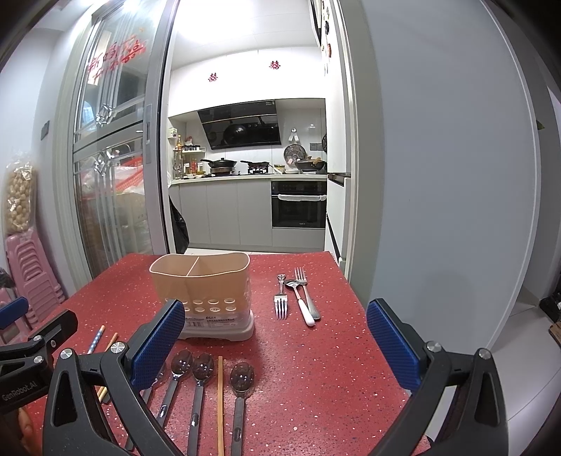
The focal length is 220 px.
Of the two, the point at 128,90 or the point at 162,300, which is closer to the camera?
the point at 162,300

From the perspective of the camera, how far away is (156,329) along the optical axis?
0.267ft

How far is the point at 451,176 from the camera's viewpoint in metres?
0.41

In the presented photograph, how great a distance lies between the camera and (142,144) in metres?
0.62

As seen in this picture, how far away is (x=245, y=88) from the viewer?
1854 millimetres

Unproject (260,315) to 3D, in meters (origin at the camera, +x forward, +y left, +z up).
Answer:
(0.408, 0.028, -0.150)

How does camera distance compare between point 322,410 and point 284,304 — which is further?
point 284,304

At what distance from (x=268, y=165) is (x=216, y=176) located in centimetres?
59.8

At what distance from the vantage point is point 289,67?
1.70m

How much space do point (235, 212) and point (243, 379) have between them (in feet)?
6.70

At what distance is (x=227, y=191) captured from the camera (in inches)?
84.26

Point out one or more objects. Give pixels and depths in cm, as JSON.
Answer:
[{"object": "white-handled spoon", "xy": [302, 303], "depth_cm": 42.7}]

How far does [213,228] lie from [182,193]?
1.775ft

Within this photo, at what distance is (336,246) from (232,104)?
1.94 metres

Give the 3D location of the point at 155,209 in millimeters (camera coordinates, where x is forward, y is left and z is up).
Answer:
(689, 429, 108)

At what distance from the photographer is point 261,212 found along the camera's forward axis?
2.15 m

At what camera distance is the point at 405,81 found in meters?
0.37

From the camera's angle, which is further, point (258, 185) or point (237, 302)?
point (258, 185)
